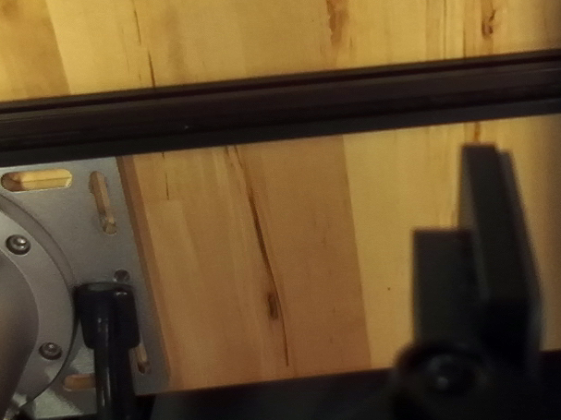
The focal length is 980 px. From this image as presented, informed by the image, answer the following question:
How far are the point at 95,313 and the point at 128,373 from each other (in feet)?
0.110

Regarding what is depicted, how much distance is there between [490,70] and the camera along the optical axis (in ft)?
1.249

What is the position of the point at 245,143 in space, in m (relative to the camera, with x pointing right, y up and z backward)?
(-0.014, 0.027, -0.403)

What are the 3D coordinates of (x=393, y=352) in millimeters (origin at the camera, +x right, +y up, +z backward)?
(53, -67, -455)

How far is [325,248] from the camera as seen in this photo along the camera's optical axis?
16.91 inches

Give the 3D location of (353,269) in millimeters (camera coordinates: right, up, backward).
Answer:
(33, -26, -434)

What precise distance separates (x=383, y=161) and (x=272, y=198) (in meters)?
0.050

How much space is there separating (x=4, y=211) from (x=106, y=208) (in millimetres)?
42

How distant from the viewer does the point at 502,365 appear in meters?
0.102

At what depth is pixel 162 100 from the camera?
0.394 m

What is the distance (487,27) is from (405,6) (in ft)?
0.112

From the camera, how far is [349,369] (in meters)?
0.462

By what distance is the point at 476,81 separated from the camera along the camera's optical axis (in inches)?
15.02

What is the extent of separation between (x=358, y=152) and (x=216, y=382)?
137 millimetres

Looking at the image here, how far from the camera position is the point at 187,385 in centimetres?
46.8

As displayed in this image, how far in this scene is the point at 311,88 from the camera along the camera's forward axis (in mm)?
389

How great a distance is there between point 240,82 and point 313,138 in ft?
0.121

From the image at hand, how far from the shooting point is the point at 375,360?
18.03 inches
